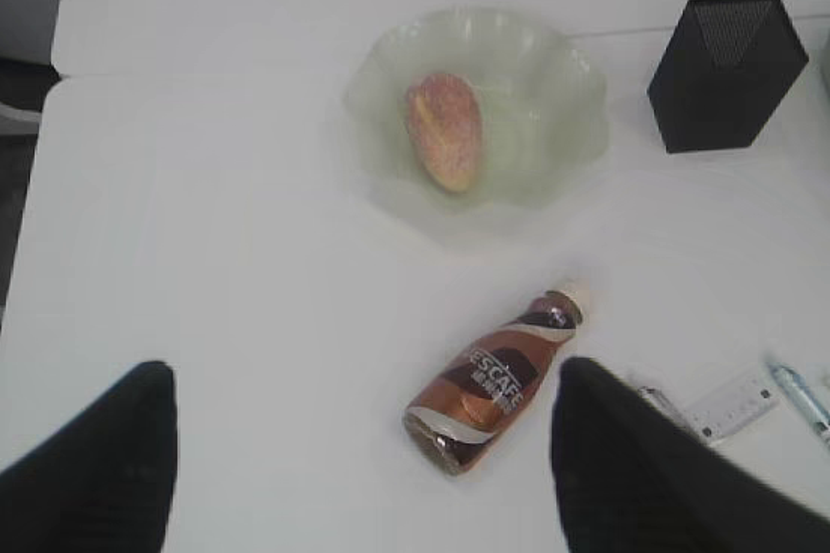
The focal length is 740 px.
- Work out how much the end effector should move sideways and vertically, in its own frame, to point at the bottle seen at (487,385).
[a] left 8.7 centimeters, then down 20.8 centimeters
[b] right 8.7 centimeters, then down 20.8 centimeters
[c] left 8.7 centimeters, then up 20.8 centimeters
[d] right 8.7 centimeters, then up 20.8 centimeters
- b
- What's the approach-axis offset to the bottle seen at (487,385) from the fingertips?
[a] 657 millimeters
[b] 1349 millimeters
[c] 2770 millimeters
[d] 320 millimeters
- d
